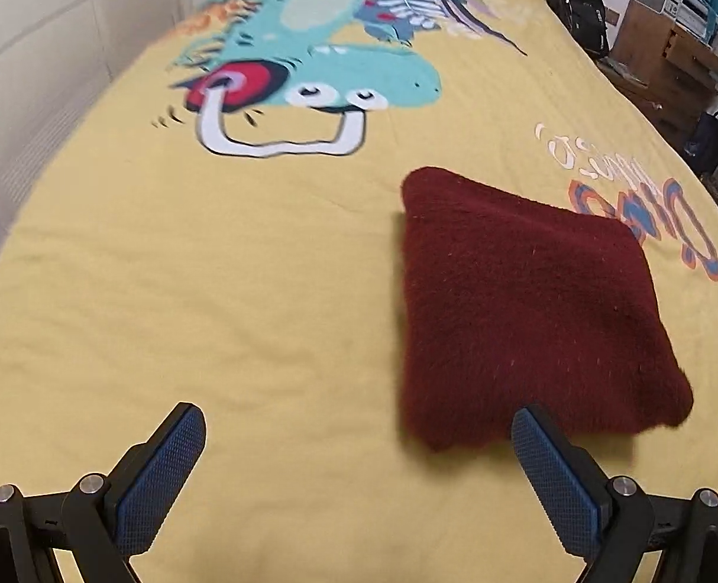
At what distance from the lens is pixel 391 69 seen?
1.964 ft

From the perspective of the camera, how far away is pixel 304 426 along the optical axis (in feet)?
0.872

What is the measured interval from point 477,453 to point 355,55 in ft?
2.373

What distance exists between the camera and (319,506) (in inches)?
9.23

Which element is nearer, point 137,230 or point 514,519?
point 514,519

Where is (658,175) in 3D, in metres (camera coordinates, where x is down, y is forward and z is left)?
(-0.239, 0.521, -0.604)

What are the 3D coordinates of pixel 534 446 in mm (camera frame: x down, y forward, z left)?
(45, 91, -52)

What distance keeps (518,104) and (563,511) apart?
68.7 centimetres

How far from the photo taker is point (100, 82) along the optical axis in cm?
85.7

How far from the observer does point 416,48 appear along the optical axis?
0.684 m

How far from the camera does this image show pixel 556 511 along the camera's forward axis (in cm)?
7.2

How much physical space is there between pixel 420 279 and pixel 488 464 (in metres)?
0.158

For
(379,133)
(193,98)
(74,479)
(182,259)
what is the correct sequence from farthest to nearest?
(193,98) > (379,133) > (182,259) > (74,479)

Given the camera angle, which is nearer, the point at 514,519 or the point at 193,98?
the point at 514,519

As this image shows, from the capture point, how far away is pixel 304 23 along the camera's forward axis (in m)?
0.750

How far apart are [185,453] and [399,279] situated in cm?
26.9

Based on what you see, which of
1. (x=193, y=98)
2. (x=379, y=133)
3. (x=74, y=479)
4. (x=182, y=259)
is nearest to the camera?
(x=74, y=479)

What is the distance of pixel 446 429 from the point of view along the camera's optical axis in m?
0.228

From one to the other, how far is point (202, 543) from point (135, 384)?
148mm

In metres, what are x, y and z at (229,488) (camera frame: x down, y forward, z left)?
(0.149, 0.235, 0.098)

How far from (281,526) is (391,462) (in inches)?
3.87

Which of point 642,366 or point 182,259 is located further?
point 182,259

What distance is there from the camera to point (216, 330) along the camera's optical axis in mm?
301
